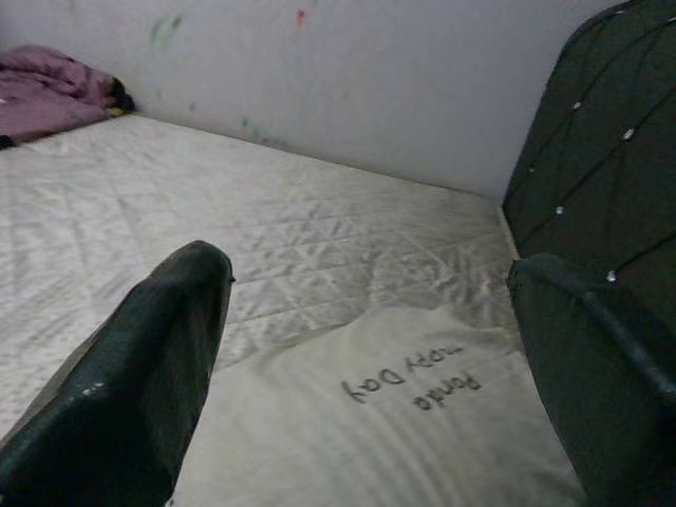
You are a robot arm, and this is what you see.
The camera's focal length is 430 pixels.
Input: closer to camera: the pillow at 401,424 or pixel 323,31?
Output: the pillow at 401,424
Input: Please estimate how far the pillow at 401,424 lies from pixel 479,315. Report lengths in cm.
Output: 46.6 cm
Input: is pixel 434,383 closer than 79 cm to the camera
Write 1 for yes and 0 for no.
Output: 1
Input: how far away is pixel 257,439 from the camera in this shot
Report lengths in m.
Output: 0.326 m
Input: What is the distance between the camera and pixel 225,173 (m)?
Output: 1.111 m
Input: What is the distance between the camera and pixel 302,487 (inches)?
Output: 11.6 in
